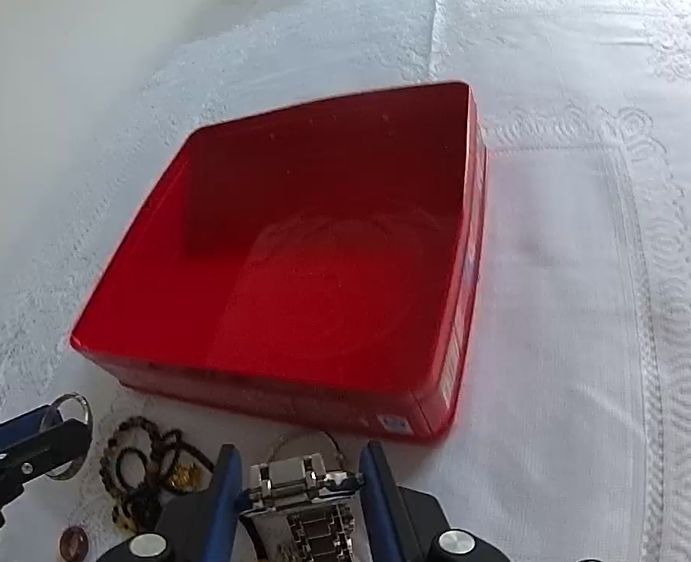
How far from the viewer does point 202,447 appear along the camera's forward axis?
274 millimetres

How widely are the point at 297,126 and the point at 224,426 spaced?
0.24 m

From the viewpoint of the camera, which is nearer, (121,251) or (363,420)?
(363,420)

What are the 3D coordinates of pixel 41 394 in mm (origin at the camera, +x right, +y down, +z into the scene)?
(-287, 102, 365)

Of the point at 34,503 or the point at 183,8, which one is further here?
the point at 183,8

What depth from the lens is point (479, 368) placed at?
0.803 feet

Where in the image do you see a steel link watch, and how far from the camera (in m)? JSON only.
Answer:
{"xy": [300, 478], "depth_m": 0.109}

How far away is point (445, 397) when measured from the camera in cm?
20.5

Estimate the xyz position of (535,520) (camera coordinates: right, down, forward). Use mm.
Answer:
(93, 109, 187)

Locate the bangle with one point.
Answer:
(70, 408)

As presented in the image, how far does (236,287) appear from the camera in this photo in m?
0.35

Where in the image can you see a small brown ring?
(74,541)

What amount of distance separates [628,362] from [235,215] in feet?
1.08

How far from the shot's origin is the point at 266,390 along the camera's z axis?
0.22m

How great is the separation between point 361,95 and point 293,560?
1.015 ft

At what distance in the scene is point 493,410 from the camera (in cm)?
22.8

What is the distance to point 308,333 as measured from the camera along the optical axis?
30.0cm

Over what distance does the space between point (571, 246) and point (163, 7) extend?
1019mm

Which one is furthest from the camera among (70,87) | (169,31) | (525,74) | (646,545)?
(169,31)

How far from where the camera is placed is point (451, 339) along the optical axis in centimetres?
20.2

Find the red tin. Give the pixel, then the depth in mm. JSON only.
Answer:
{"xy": [316, 267], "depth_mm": 333}
